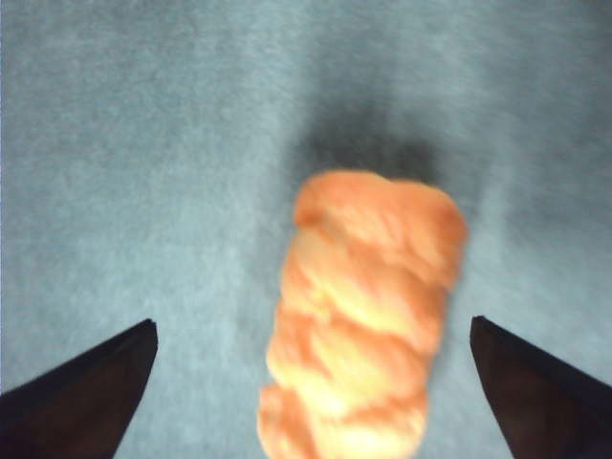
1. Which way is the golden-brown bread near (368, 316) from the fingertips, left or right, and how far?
Right by 0.015 meters
